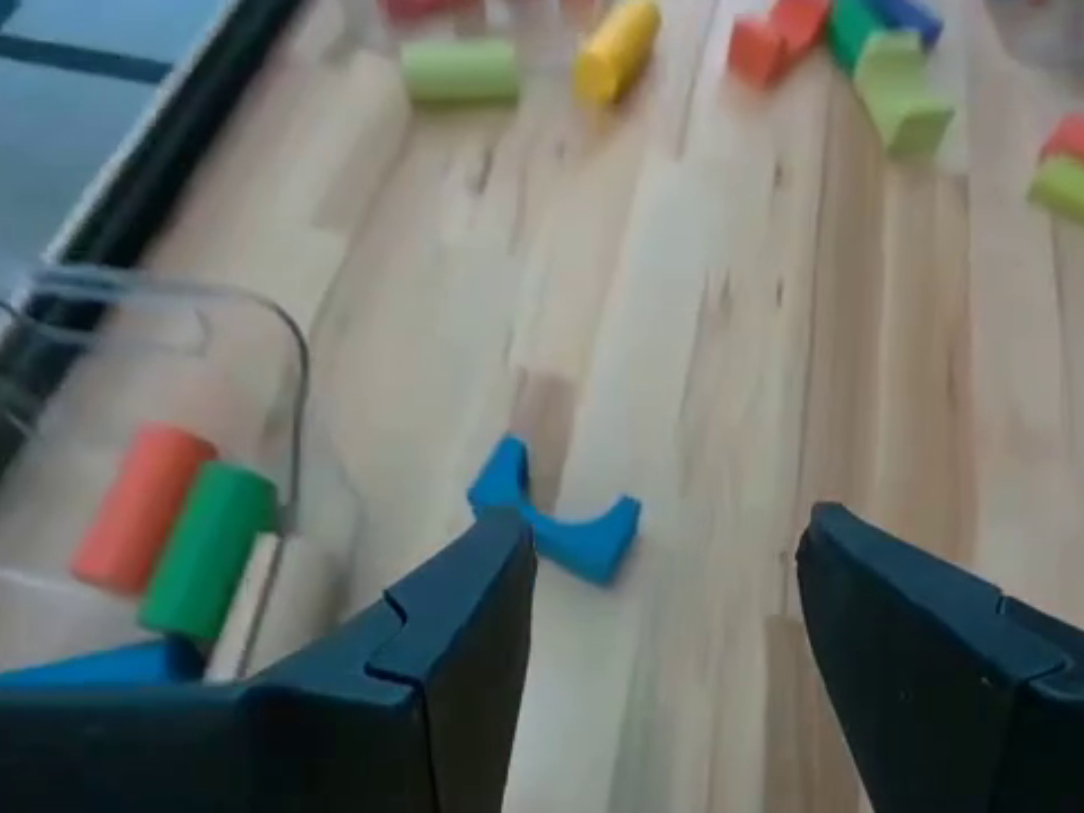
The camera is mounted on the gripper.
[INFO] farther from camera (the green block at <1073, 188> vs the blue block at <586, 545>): green block
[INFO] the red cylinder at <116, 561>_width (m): 0.03
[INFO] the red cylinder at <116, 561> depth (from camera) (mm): 259
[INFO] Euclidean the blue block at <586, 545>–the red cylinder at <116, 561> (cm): 17
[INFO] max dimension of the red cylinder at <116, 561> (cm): 6
